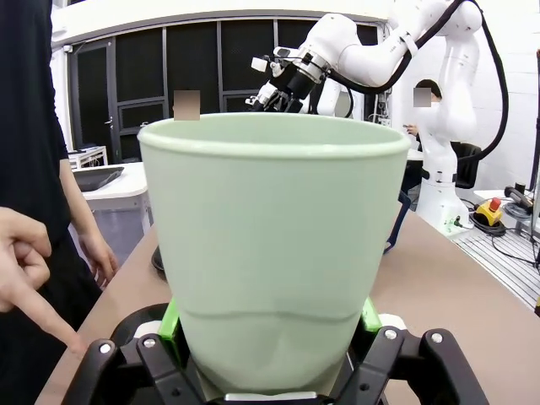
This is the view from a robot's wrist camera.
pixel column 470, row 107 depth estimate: 68.1 cm
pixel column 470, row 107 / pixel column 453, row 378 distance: 85.3 cm
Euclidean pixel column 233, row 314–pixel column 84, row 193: 104.6 cm
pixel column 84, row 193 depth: 91.7 cm
